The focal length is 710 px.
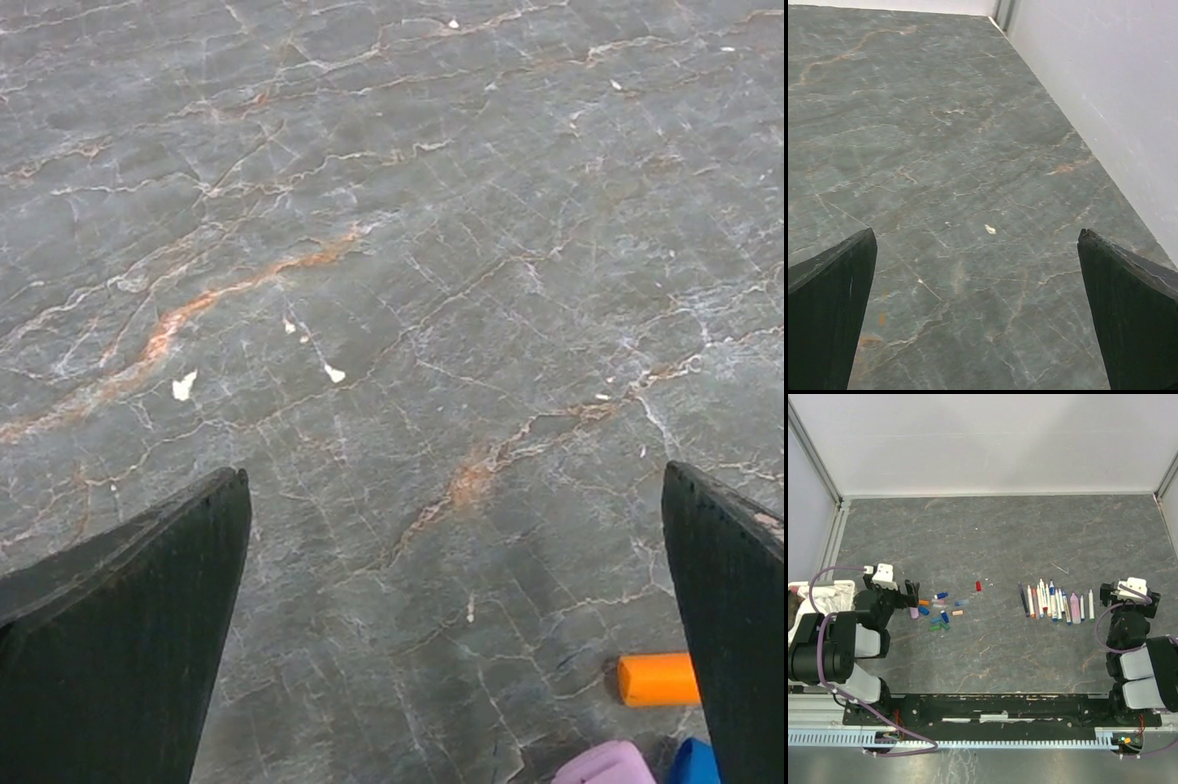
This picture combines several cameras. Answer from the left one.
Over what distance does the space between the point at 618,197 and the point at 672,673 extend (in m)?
0.171

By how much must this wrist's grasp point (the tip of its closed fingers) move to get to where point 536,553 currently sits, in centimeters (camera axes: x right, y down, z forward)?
(2.7, 2.6, 4.8)

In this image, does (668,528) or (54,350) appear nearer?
(668,528)

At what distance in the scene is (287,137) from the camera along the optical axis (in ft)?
0.928

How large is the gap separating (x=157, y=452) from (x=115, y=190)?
0.371 ft

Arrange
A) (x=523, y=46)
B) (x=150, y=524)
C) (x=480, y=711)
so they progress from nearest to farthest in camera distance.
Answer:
(x=150, y=524) < (x=480, y=711) < (x=523, y=46)

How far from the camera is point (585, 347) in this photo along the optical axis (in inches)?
8.99

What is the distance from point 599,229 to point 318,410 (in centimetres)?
12.1

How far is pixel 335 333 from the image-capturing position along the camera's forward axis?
0.776ft

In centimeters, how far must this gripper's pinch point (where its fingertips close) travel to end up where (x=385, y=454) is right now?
6.8

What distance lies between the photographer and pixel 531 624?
187mm

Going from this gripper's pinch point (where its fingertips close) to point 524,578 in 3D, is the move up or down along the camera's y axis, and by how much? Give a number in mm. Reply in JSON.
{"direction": "down", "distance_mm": 33}

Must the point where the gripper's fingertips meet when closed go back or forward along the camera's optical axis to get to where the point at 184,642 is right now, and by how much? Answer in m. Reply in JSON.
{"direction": "back", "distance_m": 0.032}

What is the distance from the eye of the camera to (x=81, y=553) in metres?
0.103

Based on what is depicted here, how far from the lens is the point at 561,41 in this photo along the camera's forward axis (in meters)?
0.305

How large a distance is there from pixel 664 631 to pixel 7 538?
7.26 inches

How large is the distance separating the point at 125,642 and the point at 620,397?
16.5cm

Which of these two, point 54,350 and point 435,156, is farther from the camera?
point 435,156

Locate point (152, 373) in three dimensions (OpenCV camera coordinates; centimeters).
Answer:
(-7.5, -0.6, 23.4)

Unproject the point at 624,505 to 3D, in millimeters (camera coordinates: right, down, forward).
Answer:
(68, 33, 201)

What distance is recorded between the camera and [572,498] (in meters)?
0.203

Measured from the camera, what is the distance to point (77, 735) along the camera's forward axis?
86 mm

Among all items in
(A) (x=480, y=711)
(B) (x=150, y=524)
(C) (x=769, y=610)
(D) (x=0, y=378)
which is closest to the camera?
(C) (x=769, y=610)

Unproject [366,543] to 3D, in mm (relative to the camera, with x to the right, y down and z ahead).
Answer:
(-7, 43, 202)

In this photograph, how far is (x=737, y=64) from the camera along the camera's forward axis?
11.56 inches

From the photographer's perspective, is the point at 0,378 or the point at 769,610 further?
the point at 0,378

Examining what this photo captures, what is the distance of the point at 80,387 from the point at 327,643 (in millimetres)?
114
